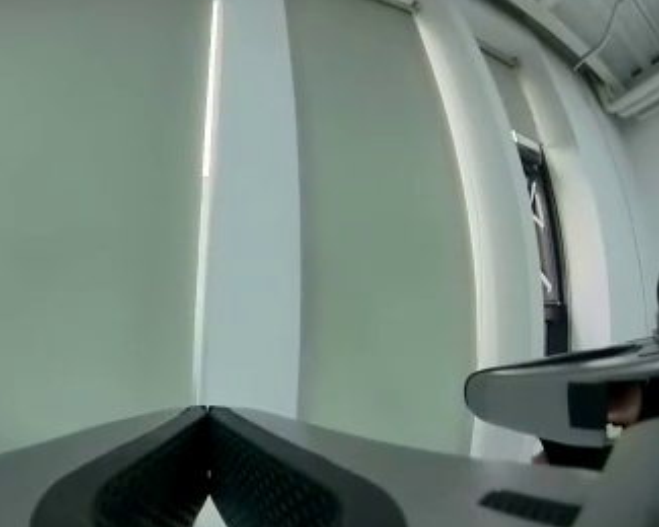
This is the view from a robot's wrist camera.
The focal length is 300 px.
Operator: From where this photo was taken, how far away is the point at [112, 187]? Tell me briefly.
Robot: It's roughly 0.66 m from the lens.
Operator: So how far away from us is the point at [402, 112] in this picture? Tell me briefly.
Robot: Depth: 1.20 m.
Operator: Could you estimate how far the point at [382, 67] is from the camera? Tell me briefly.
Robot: The point at [382, 67] sits about 1.21 m away.
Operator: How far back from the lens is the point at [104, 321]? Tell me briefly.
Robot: Around 0.60 m.
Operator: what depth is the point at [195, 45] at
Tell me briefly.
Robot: It's 0.85 m away.
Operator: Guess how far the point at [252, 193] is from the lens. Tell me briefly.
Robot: 0.71 m, roughly.
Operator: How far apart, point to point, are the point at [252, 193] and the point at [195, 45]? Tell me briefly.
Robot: Roughly 0.65 m.
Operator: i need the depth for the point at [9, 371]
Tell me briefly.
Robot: It's 0.46 m away.
